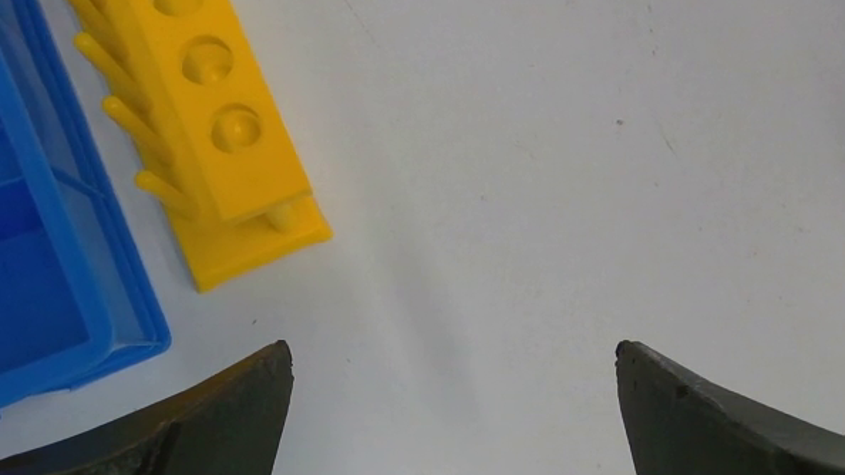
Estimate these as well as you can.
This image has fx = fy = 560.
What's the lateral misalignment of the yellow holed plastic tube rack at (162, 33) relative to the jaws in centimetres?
12.2 to the left

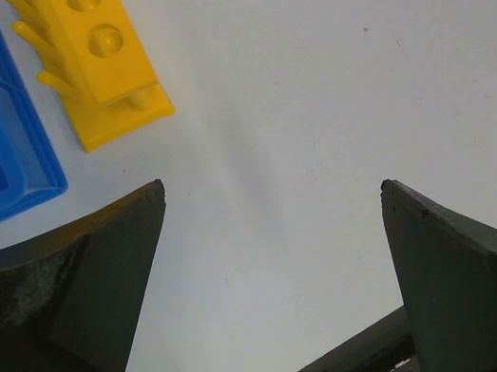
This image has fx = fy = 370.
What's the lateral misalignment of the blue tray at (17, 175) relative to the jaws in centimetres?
14.4 to the left

